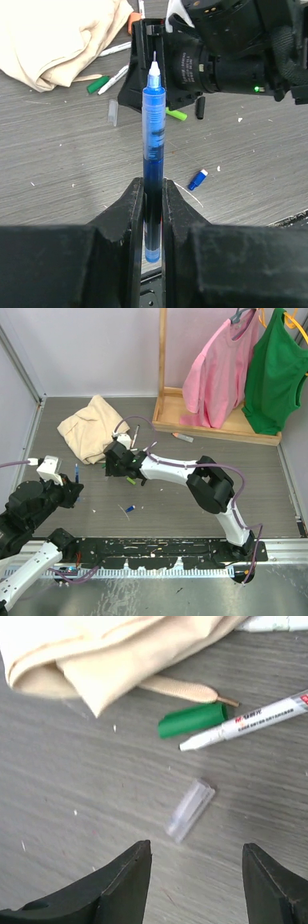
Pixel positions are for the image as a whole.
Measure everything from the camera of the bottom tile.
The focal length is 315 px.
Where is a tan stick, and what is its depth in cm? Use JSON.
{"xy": [185, 690], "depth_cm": 18.6}
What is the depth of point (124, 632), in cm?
14.7
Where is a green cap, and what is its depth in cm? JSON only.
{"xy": [192, 720], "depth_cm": 18.2}
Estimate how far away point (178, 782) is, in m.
0.202
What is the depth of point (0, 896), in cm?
29.1
